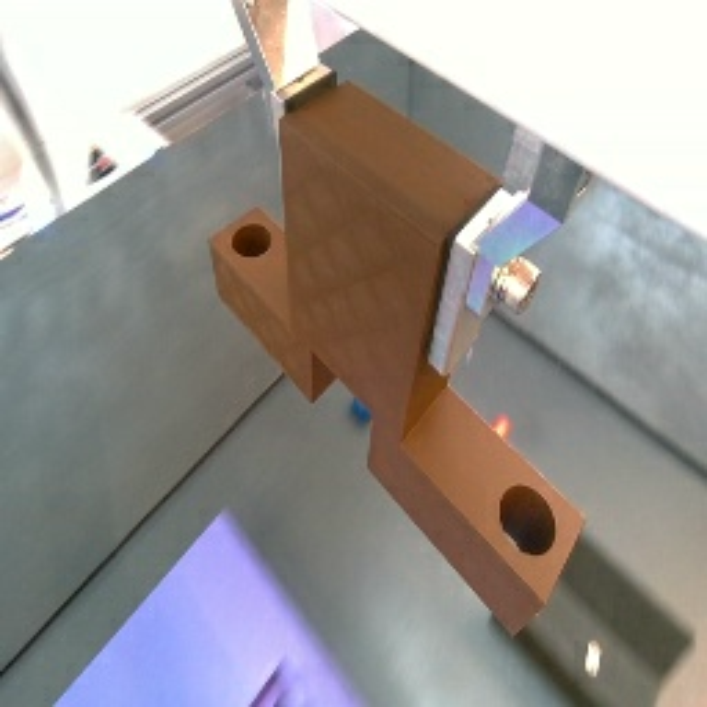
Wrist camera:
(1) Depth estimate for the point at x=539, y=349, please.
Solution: 19.8 in
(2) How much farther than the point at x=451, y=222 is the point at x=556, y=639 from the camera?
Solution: 9.5 in
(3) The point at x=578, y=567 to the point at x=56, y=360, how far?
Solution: 18.0 in
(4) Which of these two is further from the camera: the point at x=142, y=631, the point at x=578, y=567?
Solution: The point at x=578, y=567
